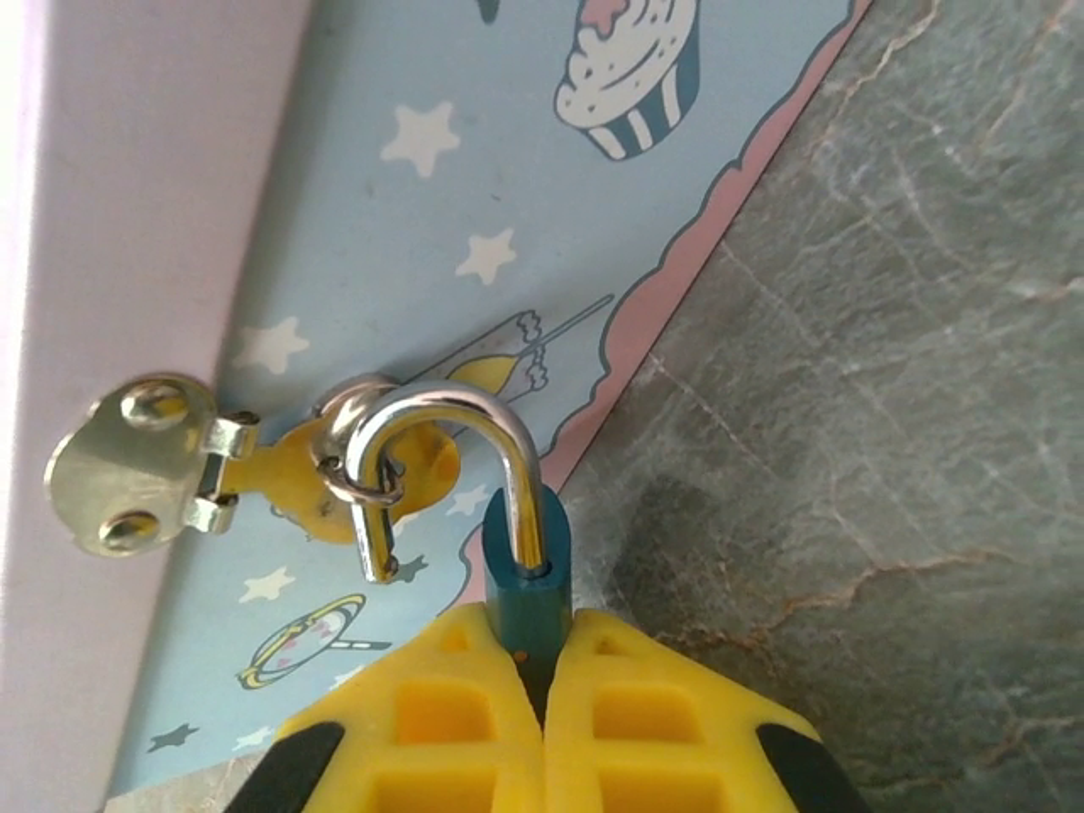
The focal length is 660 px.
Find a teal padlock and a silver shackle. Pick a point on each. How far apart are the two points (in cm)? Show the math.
Teal padlock: pixel (514, 578), depth ≈ 7.8 cm
Silver shackle: pixel (458, 415), depth ≈ 7.1 cm
Gap across the image ≈ 2.0 cm
Depth gap = 7.8 - 7.1 = 0.7 cm
Total distance = sqrt(gap across the image^2 + depth gap^2) = sqrt(2.0^2 + 0.7^2) = 2.1 cm
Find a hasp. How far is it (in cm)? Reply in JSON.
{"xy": [138, 466], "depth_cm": 6.4}
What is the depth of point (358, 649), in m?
0.114
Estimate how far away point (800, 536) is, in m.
0.080
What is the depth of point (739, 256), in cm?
8.7
